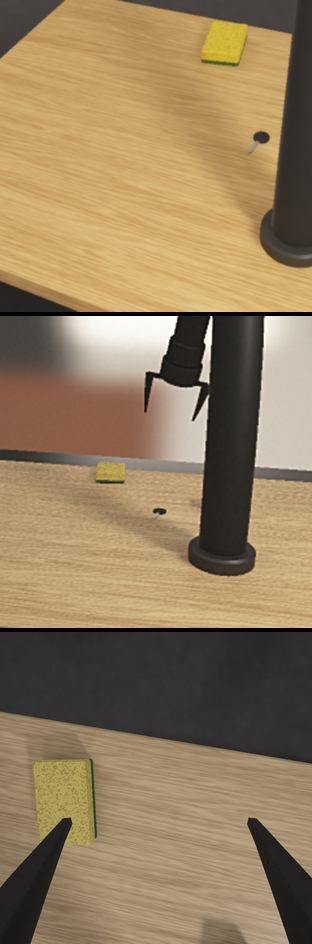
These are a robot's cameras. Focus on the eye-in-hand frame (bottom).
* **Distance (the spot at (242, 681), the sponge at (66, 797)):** 1.07 m
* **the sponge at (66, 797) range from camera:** 0.29 m
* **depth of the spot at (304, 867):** 0.29 m
